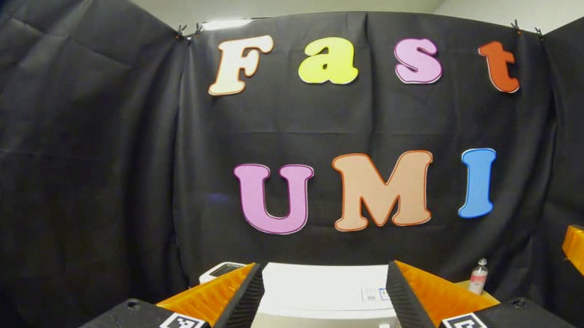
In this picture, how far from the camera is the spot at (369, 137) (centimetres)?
~80.0 cm
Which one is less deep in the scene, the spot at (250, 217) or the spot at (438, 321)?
the spot at (438, 321)
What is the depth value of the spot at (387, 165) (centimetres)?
~77.5 cm
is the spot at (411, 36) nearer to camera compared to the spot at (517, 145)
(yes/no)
no
